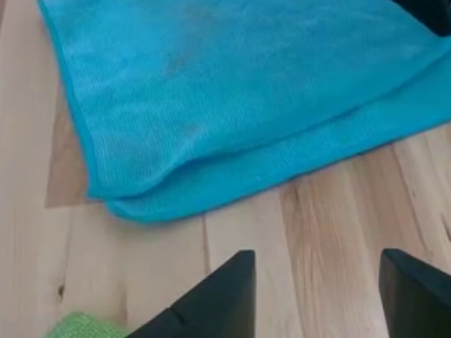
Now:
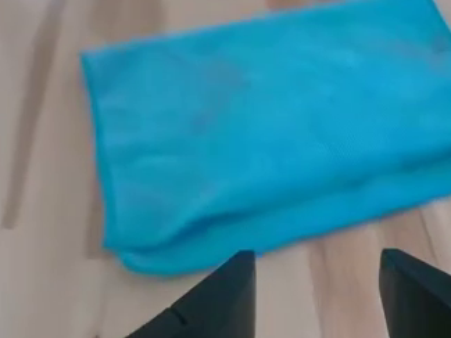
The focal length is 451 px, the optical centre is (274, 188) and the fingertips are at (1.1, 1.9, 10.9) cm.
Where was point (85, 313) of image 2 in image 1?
[50, 261]
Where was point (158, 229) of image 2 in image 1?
[143, 177]
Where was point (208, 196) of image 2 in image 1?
[192, 139]
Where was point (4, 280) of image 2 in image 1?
out of view
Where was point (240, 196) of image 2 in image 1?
[223, 138]
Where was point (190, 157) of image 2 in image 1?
[167, 100]
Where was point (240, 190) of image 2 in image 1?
[223, 132]
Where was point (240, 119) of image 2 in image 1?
[216, 60]
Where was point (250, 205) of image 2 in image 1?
[231, 147]
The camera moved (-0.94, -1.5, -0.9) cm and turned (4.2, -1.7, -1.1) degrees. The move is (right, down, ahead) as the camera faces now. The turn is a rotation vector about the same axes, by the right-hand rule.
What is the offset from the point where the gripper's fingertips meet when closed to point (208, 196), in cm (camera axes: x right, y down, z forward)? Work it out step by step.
Same point in image 1: (192, 139)
Lens distortion: small
Corrected for the turn = (192, 139) rotated by (-4.2, 1.7, 1.1) degrees = (207, 171)
Parallax in y = 171 - 196 = -25 px
Pixels from centre = 171 - 188 = -17 px
Depth = (focal length * move down - pixels from centre * move ahead) / parallax = (451 * (-1.5) - (-17) * (-0.9)) / (-25) = (-676.5 - 15.3) / (-25) = -691.8 / (-25) = 27.7 cm
Right of the camera = (x - centre x) * depth / focal length = (208 - 274) * 27.7 / 451 = -4.1 cm
Down from the camera = (y - centre y) * depth / focal length = (196 - 188) * 27.7 / 451 = 0.5 cm
Offset = (right, down, depth) - fingertips = (-4.1, 0.5, 27.7) - (1.1, 1.9, 10.9) = (-5.2, -1.4, 16.8) cm
Would closing now pinch that exact spot? no
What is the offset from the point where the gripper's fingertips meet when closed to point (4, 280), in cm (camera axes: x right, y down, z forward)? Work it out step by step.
Same point in image 1: out of view, so can't triangulate
Depth by eye ≈ 25.6 cm
Right of the camera ≈ -15.5 cm
Down from the camera ≈ 5.3 cm
Offset = (right, down, depth) - fingertips = (-15.5, 5.3, 25.6) - (1.1, 1.9, 10.9) = (-16.6, 3.4, 14.7) cm
Would closing now pinch that exact spot? no
